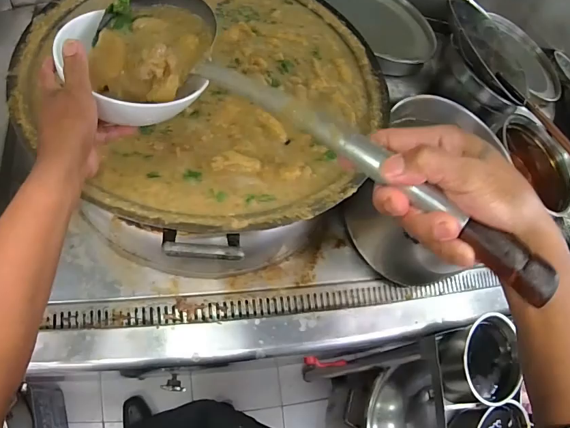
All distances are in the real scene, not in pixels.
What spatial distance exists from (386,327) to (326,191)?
0.921 ft

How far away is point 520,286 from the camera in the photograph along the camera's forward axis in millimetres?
226

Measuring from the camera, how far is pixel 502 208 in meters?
0.236

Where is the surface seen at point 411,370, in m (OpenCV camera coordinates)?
(0.306, 0.342, 0.889)

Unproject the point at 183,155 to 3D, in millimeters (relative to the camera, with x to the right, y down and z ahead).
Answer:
(-124, -73, 505)

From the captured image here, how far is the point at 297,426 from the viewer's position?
1178 mm

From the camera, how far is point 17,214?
0.278 m

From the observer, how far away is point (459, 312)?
74.6cm

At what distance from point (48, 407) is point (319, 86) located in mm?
1002

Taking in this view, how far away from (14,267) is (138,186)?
22.1 centimetres

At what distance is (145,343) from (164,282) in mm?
119

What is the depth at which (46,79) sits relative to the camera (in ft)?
1.133

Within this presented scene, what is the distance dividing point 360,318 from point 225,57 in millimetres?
457

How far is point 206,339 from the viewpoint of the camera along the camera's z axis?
595 millimetres

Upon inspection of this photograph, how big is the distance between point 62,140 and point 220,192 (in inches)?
8.64

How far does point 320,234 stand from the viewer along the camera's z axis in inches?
30.53

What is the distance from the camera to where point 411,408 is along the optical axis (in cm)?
87.3

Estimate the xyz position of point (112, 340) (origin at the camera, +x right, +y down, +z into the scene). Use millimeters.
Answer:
(-248, 186, 556)
